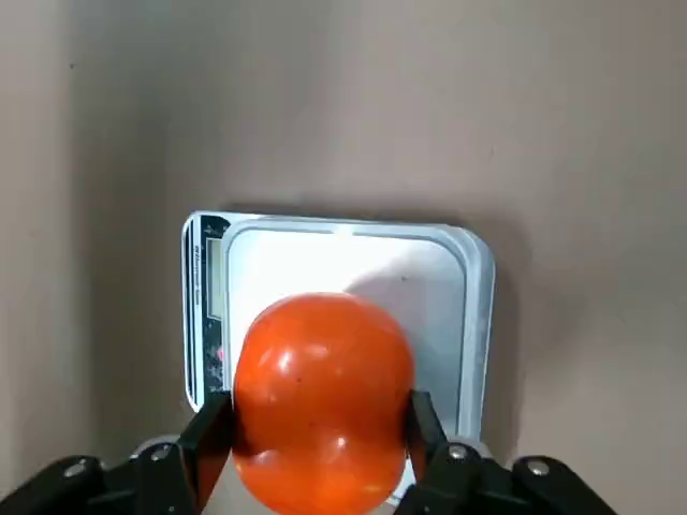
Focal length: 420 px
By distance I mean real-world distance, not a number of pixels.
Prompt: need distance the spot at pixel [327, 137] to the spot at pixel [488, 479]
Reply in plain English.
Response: Taking depth into account, the spot at pixel [327, 137] and the spot at pixel [488, 479] are 19.8 centimetres apart.

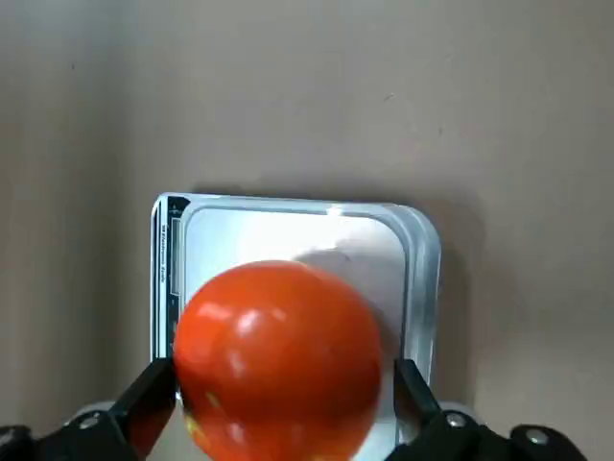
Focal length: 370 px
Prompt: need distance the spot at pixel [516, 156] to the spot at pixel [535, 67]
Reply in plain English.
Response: Taking depth into account, the spot at pixel [516, 156] and the spot at pixel [535, 67] are 3.8 centimetres apart.

